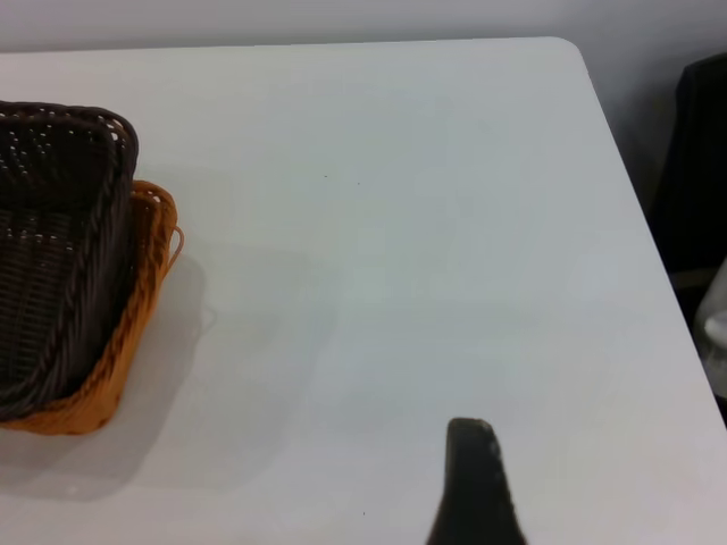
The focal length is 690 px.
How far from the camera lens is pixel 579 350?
516mm

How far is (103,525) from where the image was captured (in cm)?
44.7

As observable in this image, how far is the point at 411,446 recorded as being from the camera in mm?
474

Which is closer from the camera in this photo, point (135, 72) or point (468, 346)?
point (468, 346)

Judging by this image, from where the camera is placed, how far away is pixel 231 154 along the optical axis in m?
0.622

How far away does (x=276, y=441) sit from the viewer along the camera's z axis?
0.477 m

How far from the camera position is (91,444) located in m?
0.476

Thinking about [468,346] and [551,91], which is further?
[551,91]

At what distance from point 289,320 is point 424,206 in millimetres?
158

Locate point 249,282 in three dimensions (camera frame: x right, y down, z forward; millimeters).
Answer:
(-86, 3, 548)

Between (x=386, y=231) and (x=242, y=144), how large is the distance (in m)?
0.162

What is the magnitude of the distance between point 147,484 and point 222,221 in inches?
8.71

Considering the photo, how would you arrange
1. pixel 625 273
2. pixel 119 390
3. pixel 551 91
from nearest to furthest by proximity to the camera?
pixel 119 390, pixel 625 273, pixel 551 91

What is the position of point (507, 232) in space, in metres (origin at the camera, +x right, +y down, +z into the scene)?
(0.125, -0.039, 0.577)

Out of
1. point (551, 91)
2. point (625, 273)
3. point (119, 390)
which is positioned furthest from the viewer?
point (551, 91)

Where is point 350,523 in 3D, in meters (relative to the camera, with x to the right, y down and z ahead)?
(-0.005, 0.158, 0.446)

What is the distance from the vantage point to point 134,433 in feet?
1.574

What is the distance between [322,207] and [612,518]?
1.060 ft

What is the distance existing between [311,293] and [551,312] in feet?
0.610

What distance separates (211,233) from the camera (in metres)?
0.574

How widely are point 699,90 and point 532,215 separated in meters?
0.365

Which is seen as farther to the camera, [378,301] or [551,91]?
[551,91]

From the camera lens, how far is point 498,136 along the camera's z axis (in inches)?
25.15
